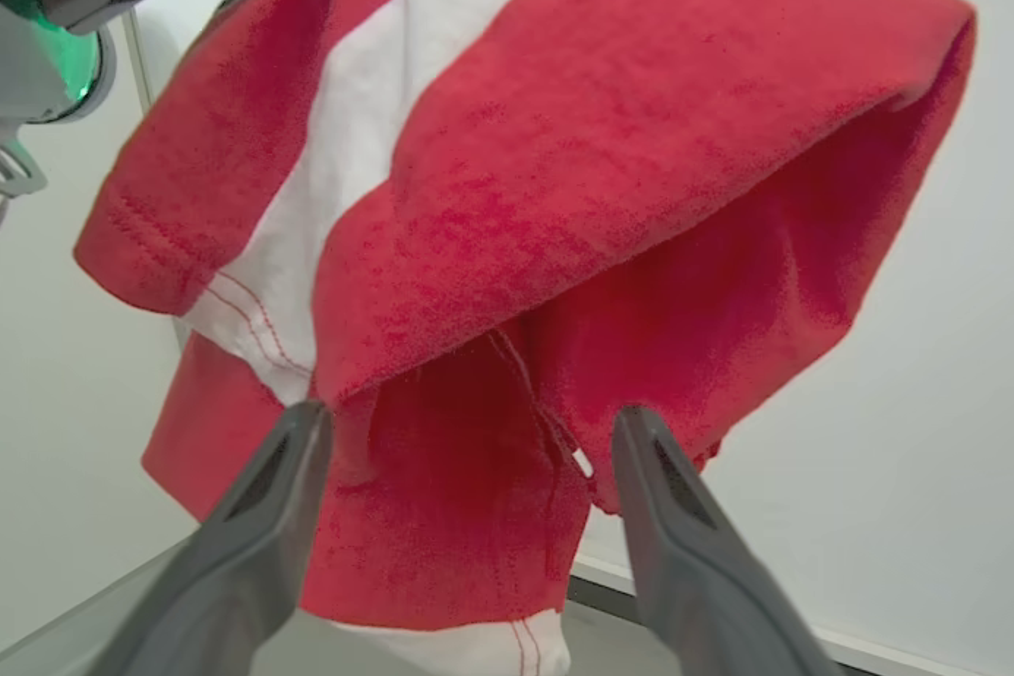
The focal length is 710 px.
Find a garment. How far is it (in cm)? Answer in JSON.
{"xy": [512, 186], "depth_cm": 11.6}
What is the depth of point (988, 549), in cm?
58.3
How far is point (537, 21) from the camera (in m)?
0.118
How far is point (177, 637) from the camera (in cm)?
6.9
